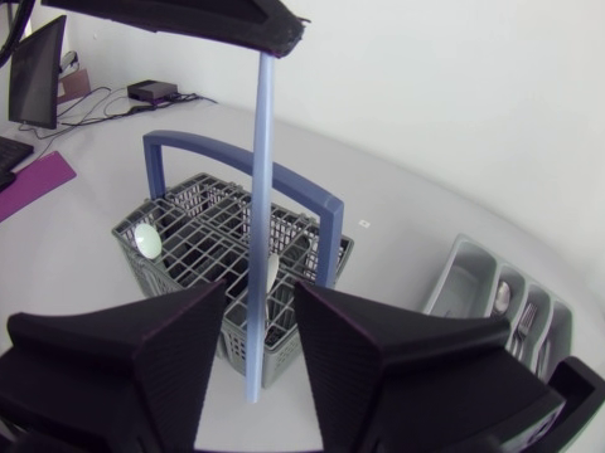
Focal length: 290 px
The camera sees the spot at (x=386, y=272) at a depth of 42.4 centimeters.
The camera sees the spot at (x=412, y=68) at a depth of 54.2 centimeters.
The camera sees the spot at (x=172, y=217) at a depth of 28.4 centimeters.
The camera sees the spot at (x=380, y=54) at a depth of 56.4 centimeters.
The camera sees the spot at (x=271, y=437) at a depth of 23.4 centimeters.
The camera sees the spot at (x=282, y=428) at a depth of 24.3 centimeters.
